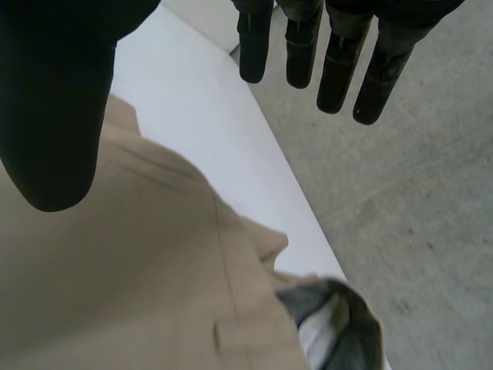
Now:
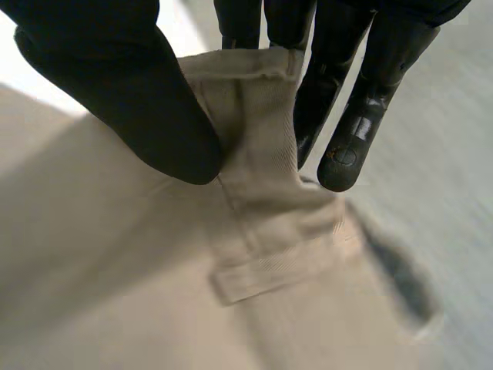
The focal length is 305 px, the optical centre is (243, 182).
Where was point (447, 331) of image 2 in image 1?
out of view
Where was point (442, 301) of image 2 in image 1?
out of view
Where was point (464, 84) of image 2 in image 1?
out of view
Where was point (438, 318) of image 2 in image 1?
out of view
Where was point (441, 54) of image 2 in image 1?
out of view
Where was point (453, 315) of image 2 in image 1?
out of view
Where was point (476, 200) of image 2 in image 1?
out of view
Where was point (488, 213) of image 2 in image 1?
out of view
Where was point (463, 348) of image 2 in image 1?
out of view
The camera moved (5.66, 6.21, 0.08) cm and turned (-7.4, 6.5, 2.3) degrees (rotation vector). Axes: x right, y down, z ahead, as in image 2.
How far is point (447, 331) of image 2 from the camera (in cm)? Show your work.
Same point in image 1: out of view, so can't triangulate
Estimated depth ≈ 49.8 cm
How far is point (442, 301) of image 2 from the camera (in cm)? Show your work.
Same point in image 1: out of view, so can't triangulate
Estimated depth ≈ 50.3 cm
